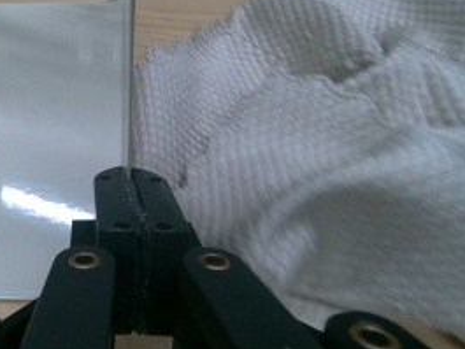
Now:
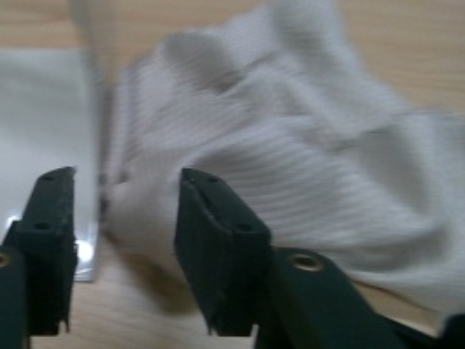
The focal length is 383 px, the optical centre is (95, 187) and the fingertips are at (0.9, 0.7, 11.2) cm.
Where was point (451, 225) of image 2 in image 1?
out of view
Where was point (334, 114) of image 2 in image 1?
out of view
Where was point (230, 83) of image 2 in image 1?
[354, 68]
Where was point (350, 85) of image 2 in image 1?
out of view
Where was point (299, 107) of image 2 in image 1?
[460, 112]
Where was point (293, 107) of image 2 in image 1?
[452, 112]
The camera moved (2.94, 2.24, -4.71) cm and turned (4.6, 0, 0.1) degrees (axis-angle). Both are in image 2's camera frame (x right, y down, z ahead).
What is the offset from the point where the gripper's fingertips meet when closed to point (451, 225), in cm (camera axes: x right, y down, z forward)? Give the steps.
Match in image 1: out of view, so can't triangulate
Depth by eye ≈ 12.6 cm
Right of the camera = (x - centre x) · depth / focal length = (451 - 95) · 12.6 / 383 = 11.7 cm
Down from the camera = (y - centre y) · depth / focal length = (225 - 187) · 12.6 / 383 = 1.3 cm
Offset = (right, down, depth) - fingertips = (11.7, 1.3, 12.6) - (0.9, 0.7, 11.2) = (10.8, 0.6, 1.4) cm
Would the fingertips close on that exact spot? no
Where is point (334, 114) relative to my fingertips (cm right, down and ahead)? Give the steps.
Match in image 1: out of view, so can't triangulate
Depth by eye ≈ 16.5 cm
Right of the camera = (x - centre x) · depth / focal length = (334 - 95) · 16.5 / 383 = 10.3 cm
Down from the camera = (y - centre y) · depth / focal length = (114 - 187) · 16.5 / 383 = -3.1 cm
Offset = (right, down, depth) - fingertips = (10.3, -3.1, 16.5) - (0.9, 0.7, 11.2) = (9.4, -3.8, 5.3) cm
Would the fingertips close on that exact spot? no
